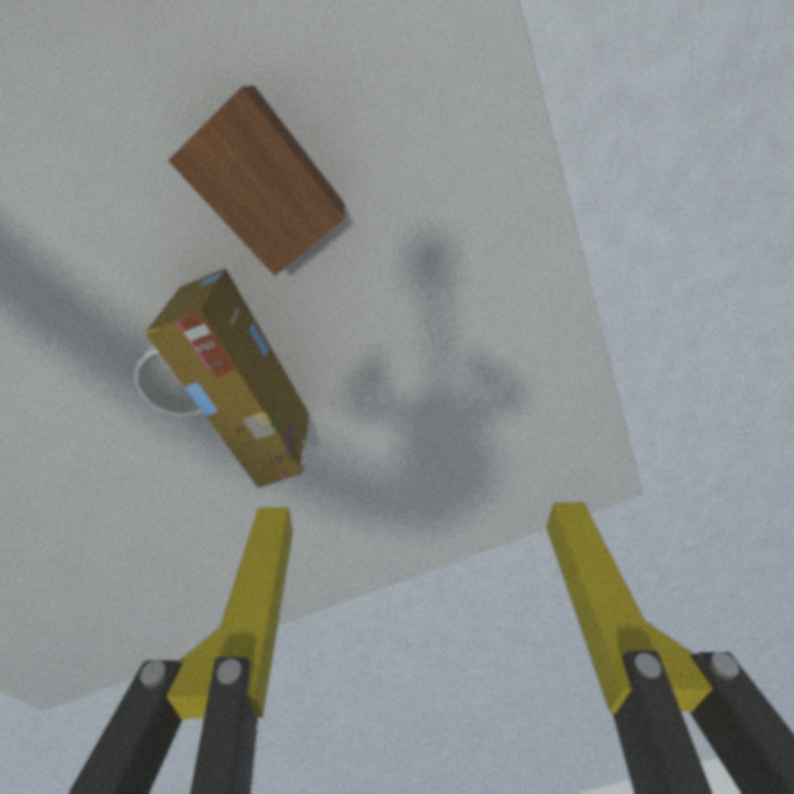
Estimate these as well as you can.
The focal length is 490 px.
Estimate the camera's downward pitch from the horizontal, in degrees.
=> 56
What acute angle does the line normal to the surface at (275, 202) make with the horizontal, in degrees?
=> 90
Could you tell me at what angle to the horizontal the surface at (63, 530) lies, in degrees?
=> 0
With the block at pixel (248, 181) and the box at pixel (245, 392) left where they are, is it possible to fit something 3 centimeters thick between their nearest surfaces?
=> Yes
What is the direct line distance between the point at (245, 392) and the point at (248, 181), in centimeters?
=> 15
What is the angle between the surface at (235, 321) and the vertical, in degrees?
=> 0
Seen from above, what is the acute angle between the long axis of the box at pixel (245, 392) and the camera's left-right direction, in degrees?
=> 70
